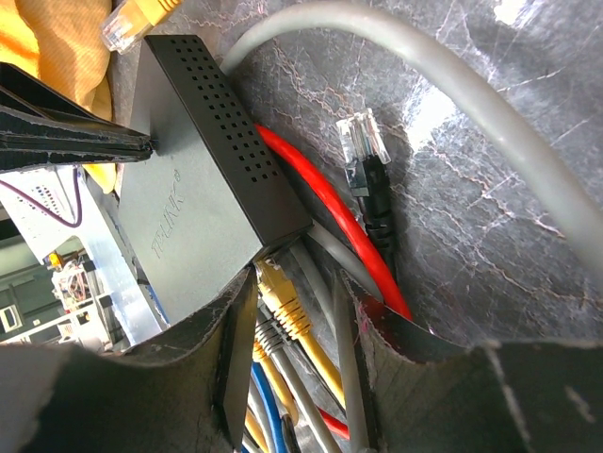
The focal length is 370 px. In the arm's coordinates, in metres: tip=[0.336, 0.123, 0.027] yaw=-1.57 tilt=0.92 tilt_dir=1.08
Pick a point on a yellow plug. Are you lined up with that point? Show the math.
Yellow plug: at (279, 294)
Going straight down, the gripper lands at: (329, 261)
Gap right in the picture ≈ -0.003 m
Gap up in the picture ≈ -0.007 m
Picture right, in the arm's axes = (cos(yaw), sin(yaw)) = (cos(-1.57), sin(-1.57)) = (0.001, -1.000)
Picture up, in the arm's axes = (-sin(yaw), cos(yaw)) = (1.000, 0.001)
Move = gap right * picture right + gap up * picture up = -0.003 * (0.001, -1.000) + (-0.007) * (1.000, 0.001) = (-0.007, 0.003) m
New position = tip + move = (0.336, 0.123) + (-0.007, 0.003) = (0.329, 0.126) m
Length of the move = sqrt((-0.007)^2 + 0.003^2) = 0.008 m
Lined up (within 0.02 m)? 0.008 < 0.02, so yes
